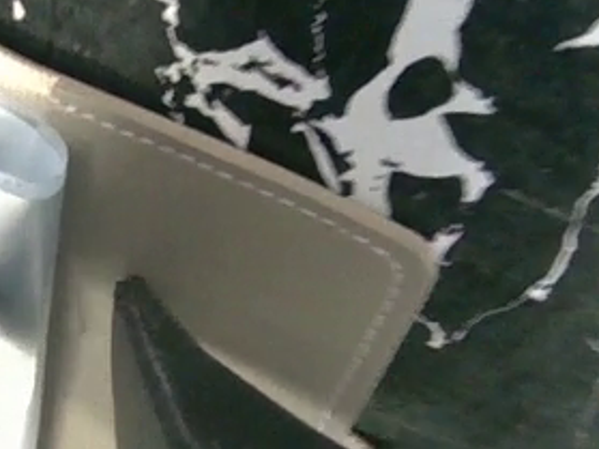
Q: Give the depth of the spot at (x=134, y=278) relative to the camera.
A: Approximately 0.15m.
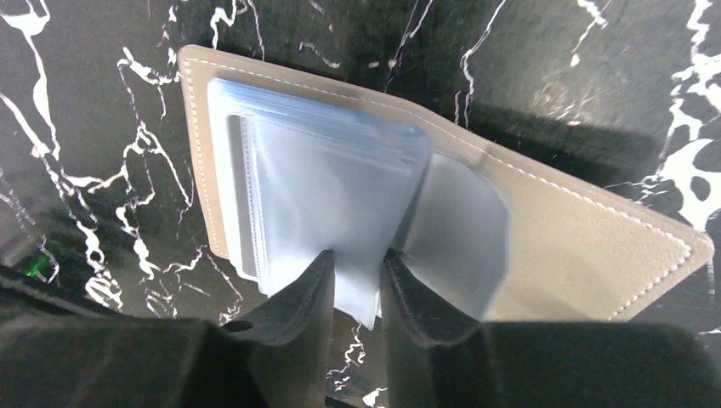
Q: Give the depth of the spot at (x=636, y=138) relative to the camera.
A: Approximately 0.10m.
